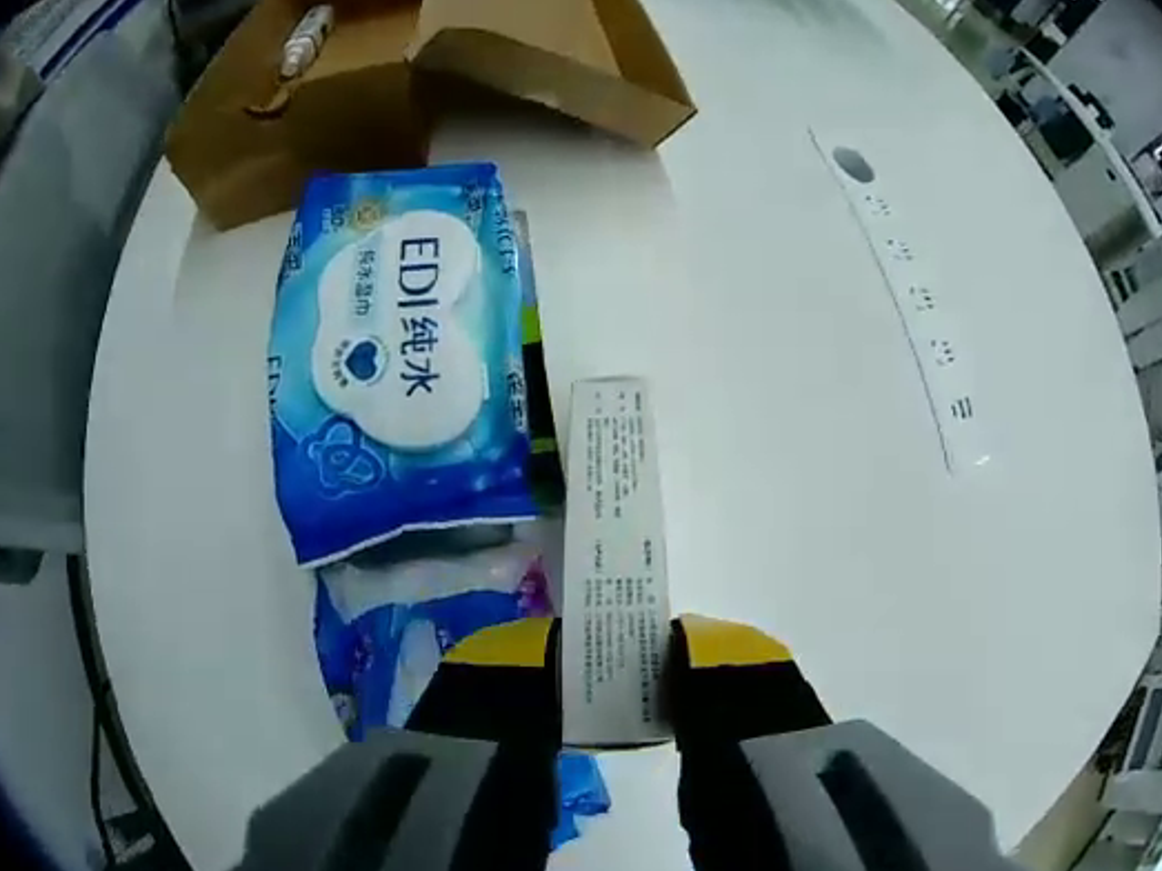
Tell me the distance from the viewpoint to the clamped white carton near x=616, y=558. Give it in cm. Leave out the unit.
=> 11.4
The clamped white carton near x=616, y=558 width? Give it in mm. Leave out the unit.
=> 25
